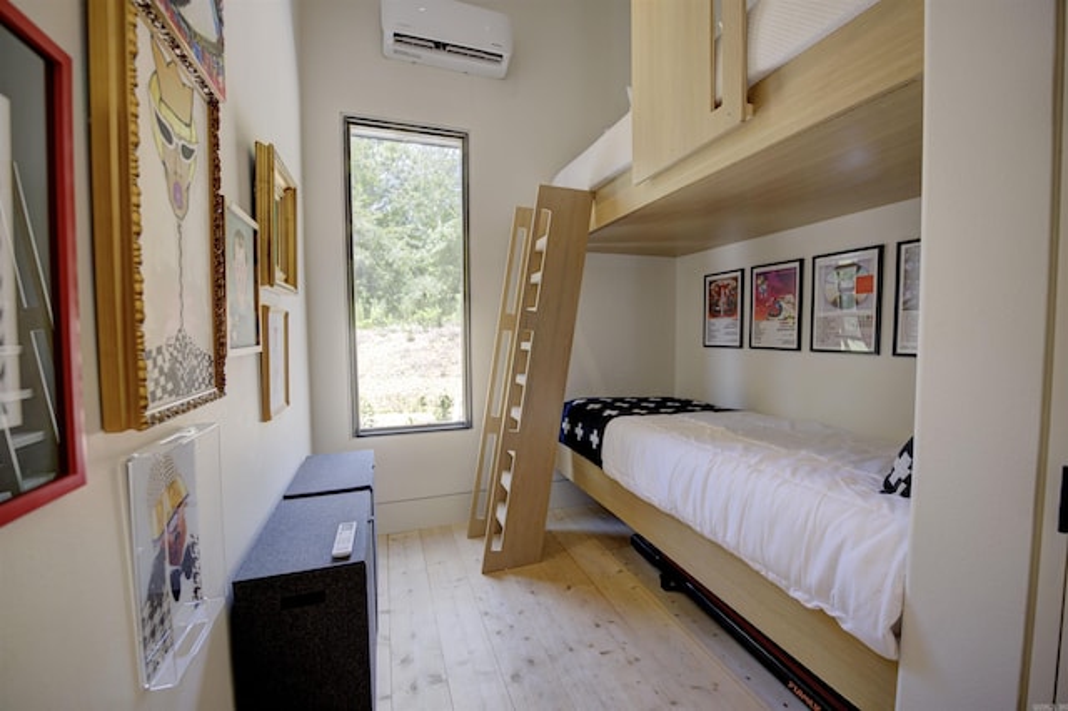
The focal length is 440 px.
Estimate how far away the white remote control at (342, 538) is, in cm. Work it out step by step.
Edges: (347, 521), (340, 559)
True size across the line of sight ~ 11.4 cm
Apparent size = sqrt((347 - 340)**2 + (559 - 521)**2) = 39 px
Distance = focal length * true size / apparent size = 440 * 11.4 / 39 = 128.6 cm
